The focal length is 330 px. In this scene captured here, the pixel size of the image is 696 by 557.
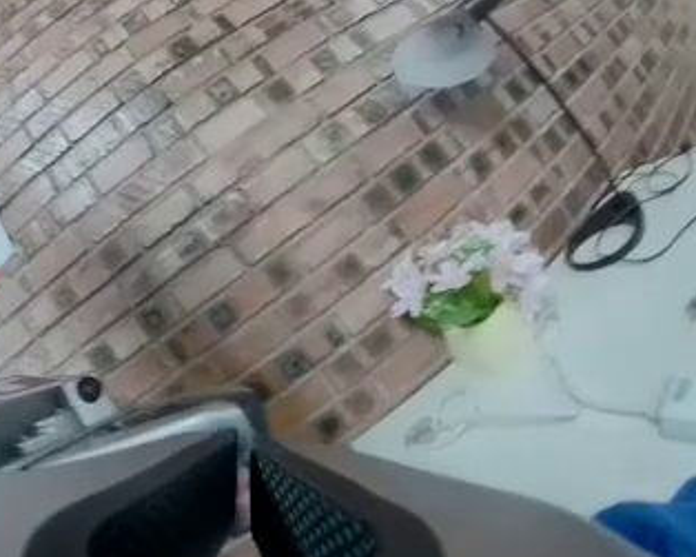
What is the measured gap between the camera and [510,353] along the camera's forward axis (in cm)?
45.9

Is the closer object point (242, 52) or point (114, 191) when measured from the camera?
point (114, 191)

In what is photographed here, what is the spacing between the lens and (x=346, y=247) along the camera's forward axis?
52.3cm

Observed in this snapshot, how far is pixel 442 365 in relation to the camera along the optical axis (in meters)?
0.566

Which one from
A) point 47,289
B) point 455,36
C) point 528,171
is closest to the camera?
point 47,289

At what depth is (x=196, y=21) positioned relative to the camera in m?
0.462

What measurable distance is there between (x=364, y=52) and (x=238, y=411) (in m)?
0.626

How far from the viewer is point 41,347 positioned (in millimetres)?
386

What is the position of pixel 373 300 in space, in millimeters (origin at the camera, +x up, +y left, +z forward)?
(-34, -40, 534)

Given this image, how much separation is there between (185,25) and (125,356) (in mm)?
591

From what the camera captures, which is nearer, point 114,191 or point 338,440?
point 114,191

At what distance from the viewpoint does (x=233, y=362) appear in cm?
47.6

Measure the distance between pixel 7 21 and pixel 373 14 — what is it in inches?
30.93

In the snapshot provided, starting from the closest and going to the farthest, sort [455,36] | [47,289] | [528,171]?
1. [47,289]
2. [455,36]
3. [528,171]

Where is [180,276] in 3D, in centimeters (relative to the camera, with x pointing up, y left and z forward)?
(0.2, 24.7, 45.4)

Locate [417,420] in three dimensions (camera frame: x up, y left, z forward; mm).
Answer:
(-204, -107, 483)

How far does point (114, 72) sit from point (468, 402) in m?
0.770

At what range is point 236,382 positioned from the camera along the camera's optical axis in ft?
1.563

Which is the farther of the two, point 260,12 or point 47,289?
point 260,12

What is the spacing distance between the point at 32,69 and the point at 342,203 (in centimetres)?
64.7

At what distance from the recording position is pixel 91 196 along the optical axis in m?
0.414

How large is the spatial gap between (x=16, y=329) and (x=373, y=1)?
89.4cm

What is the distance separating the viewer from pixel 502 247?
42.9 cm
